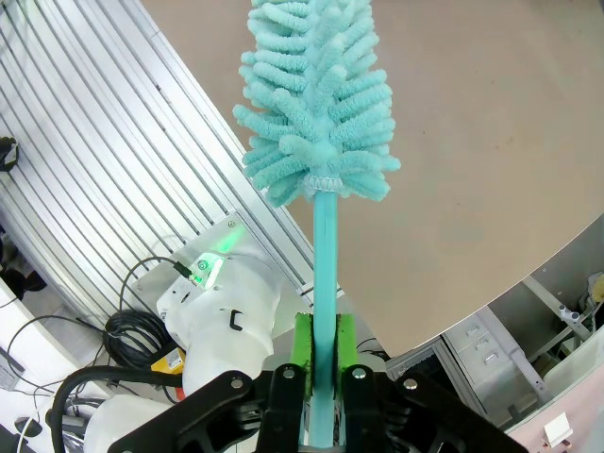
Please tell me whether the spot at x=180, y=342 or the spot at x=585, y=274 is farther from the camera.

spot at x=585, y=274

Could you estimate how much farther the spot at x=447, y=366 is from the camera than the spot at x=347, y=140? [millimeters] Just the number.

1196

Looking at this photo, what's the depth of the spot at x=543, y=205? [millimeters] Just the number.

405

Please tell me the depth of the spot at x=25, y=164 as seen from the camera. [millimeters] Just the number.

452

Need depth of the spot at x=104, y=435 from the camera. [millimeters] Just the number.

206

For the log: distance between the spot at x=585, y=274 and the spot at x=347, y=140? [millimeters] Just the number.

2427

